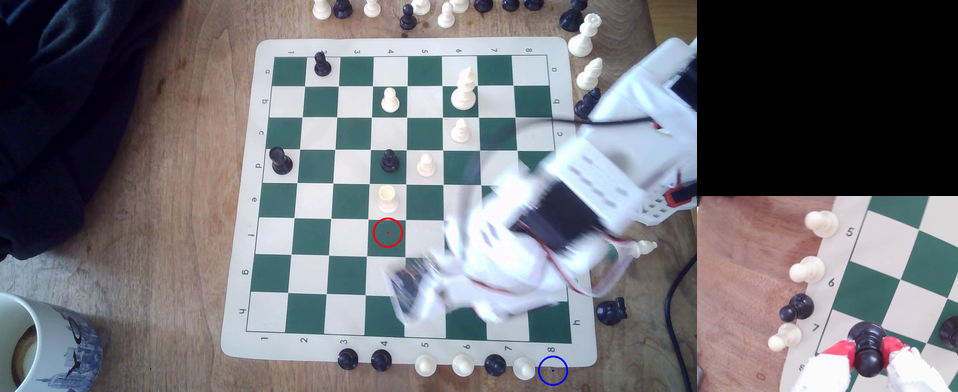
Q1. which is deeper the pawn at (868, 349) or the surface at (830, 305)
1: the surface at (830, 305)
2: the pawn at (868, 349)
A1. 1

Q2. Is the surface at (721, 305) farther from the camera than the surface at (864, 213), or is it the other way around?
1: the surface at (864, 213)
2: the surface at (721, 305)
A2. 2

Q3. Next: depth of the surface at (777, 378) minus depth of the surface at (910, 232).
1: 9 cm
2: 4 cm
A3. 2

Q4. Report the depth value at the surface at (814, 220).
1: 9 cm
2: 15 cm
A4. 2

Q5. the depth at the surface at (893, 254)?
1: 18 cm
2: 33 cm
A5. 1

